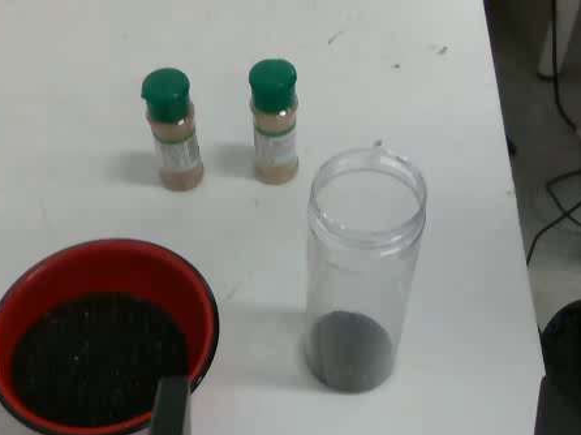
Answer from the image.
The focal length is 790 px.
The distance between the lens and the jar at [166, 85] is 23 inches.
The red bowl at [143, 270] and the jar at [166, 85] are 6 inches apart.
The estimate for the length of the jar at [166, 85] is 4 inches.
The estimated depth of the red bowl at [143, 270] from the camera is 22 inches.
